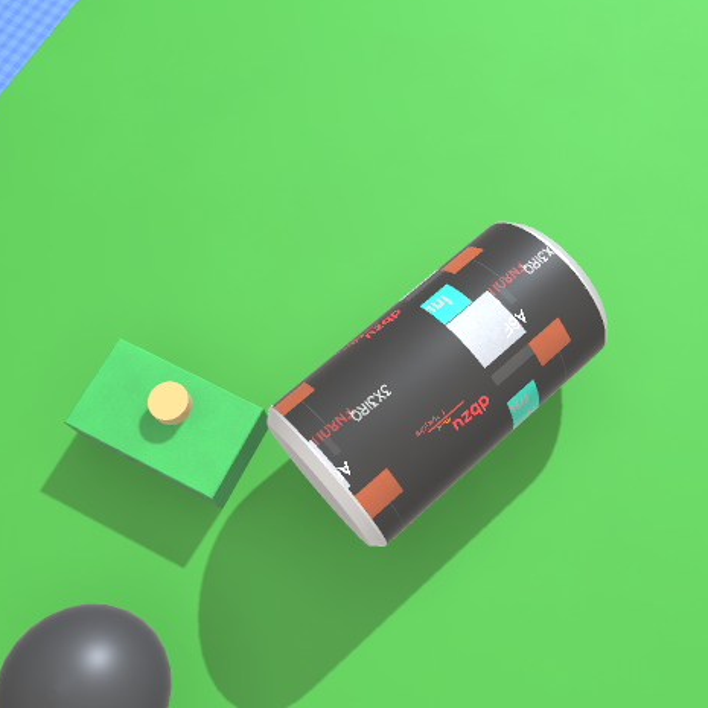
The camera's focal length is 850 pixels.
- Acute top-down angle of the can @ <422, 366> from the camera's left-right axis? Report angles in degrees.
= 41
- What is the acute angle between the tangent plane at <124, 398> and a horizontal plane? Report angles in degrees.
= 0
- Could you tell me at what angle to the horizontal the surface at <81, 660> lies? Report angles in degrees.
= 24
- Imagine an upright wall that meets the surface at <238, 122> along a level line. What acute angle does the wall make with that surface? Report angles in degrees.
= 90
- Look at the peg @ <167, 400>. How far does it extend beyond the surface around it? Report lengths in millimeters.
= 7
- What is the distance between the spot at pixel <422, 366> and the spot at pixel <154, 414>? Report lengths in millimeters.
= 109
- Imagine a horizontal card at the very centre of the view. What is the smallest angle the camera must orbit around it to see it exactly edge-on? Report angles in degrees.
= 70
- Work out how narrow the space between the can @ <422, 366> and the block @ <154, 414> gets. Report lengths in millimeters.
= 8
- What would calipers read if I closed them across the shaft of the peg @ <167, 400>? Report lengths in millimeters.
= 16
